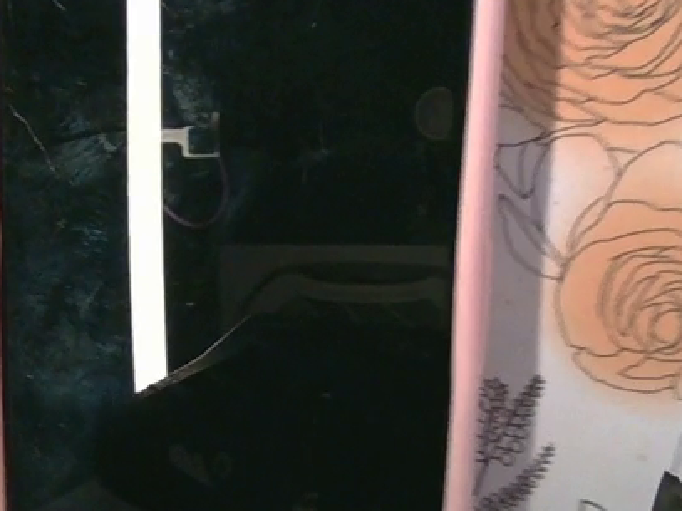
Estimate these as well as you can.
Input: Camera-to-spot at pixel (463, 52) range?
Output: 9.4cm.
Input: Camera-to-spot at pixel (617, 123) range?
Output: 9.9cm.
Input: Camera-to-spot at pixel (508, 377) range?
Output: 10.5cm.
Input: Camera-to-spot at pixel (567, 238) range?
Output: 10.1cm.
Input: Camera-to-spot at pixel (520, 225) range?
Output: 10.2cm.
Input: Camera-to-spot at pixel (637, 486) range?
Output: 10.2cm.
